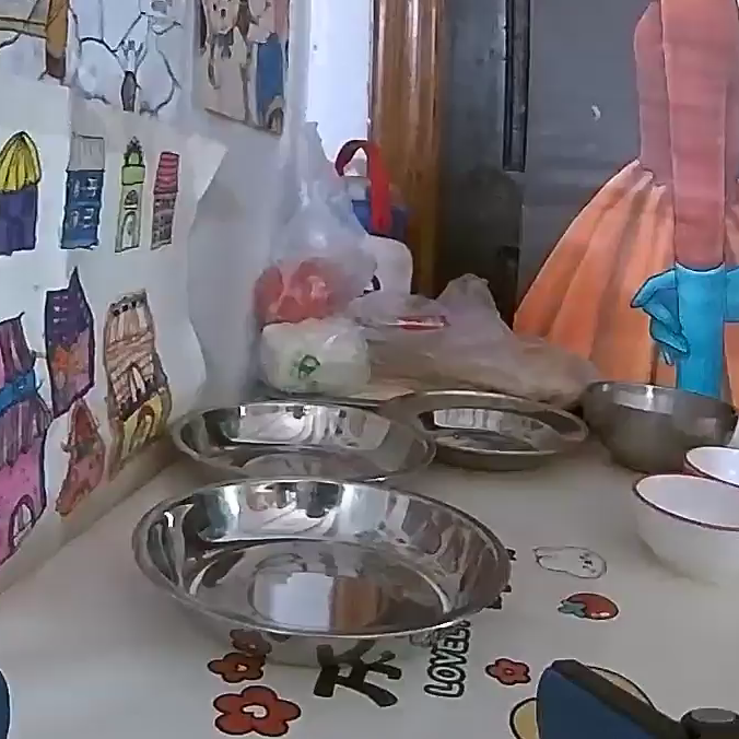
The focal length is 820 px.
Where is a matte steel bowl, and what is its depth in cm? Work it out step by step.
Location: (272, 435)
Edge pixels: (173, 435), (432, 444)
Apparent size = √((432 − 173)² + (444 − 435)²) = 259 px
Actual size ≈ 16.5 cm
Depth = focal length × actual size / apparent size = 820 × 16.5 / 259 = 52.2 cm
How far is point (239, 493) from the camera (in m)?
0.395
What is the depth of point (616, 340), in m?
1.034
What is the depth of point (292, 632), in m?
0.305
